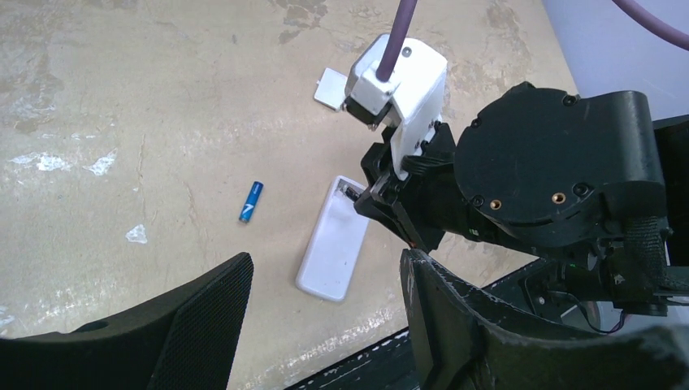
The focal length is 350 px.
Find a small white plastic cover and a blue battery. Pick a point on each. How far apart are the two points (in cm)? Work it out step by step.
Small white plastic cover: at (328, 263), depth ~ 36.1 cm
Blue battery: at (247, 210), depth ~ 34.4 cm
Offset in the image plane ~ 9.6 cm
Depth offset = 36.1 - 34.4 = 1.7 cm
Straight-line distance = sqrt(offset in the image plane**2 + depth offset**2) = sqrt(9.6**2 + 1.7**2) = 9.7 cm
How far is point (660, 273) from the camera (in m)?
0.150
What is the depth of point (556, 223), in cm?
12.6
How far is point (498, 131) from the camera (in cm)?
14.5
